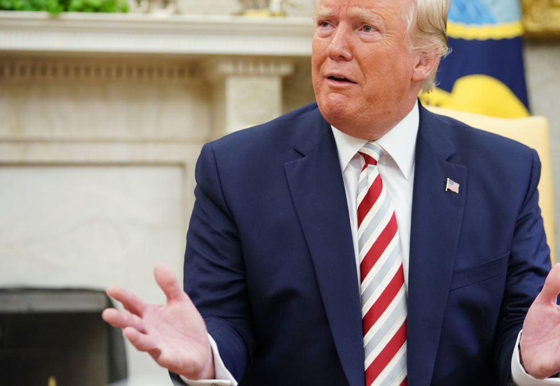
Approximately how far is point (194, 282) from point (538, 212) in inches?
33.0

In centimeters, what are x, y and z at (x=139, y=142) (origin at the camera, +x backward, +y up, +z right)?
(-752, 21, -59)

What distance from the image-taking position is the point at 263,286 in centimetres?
360

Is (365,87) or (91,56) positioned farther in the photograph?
(91,56)

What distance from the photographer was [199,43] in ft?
23.0

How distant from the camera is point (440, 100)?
279 inches

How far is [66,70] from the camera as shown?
7.31 metres

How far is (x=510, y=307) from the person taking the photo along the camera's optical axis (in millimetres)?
3731

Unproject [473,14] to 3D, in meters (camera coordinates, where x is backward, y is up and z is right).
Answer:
(-7.28, 0.73, 0.79)

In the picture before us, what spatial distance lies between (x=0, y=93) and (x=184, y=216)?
3.16ft

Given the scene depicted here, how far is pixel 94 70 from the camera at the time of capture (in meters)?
7.33

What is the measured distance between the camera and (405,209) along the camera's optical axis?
12.2 ft

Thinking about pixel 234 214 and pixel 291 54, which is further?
pixel 291 54

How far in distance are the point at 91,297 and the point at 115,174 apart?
726mm

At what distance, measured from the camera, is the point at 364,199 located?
12.0 ft

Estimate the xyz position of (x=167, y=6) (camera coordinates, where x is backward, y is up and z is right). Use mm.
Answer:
(-7017, 735, -444)

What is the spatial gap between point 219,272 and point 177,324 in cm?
66

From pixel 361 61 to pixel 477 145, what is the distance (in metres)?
0.48

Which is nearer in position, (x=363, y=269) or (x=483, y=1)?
(x=363, y=269)

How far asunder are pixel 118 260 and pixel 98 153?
46 centimetres

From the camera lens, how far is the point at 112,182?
24.7 feet
